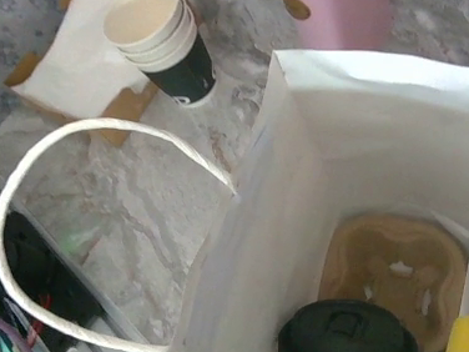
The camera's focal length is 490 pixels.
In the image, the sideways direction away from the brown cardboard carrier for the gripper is left.
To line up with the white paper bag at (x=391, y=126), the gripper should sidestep right.
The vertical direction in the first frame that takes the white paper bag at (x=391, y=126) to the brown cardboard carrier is down.
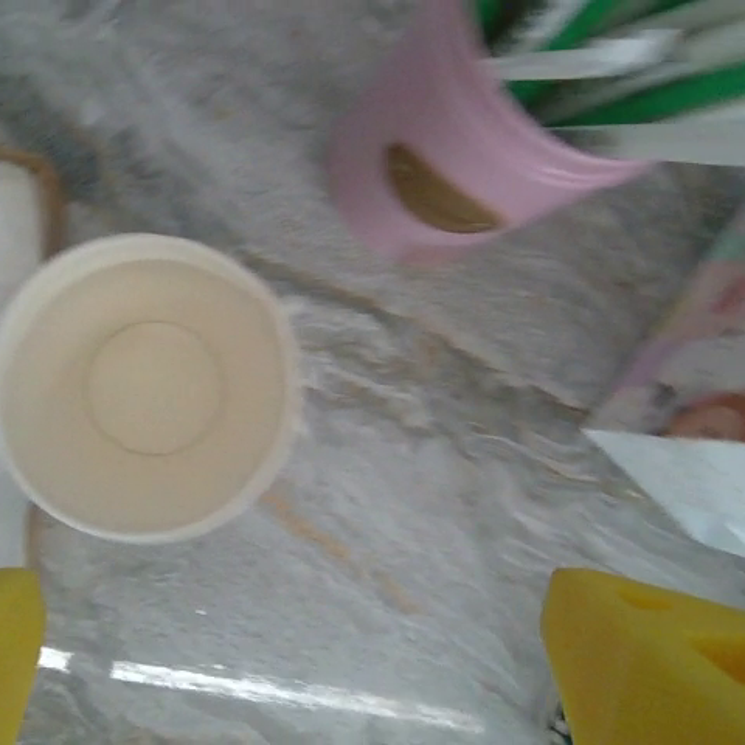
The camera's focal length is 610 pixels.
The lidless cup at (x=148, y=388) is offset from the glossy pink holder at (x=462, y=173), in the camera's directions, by 13.7 centimetres to the left, 8.4 centimetres down and 8.3 centimetres forward.
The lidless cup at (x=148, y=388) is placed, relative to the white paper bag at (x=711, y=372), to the left in this shot.
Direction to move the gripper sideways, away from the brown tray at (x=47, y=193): right.
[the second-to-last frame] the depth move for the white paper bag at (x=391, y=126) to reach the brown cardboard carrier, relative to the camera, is farther
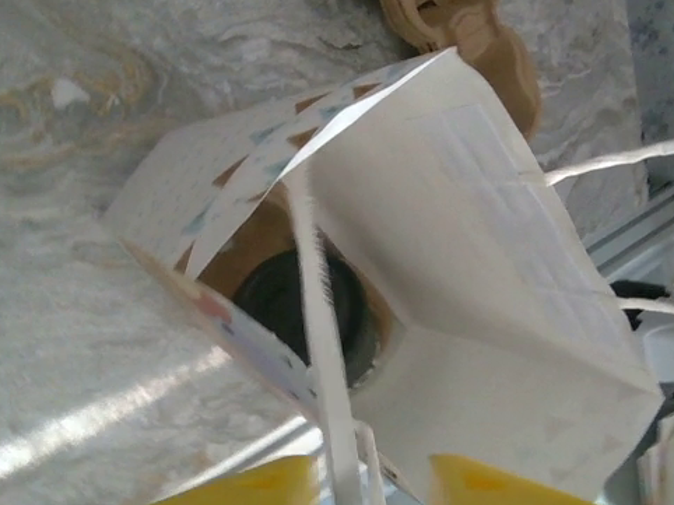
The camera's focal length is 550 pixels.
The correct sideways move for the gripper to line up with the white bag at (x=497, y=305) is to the right.
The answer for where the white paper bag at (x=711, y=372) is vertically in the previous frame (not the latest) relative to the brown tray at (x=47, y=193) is down.
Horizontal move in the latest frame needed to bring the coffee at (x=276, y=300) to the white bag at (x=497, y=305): right.
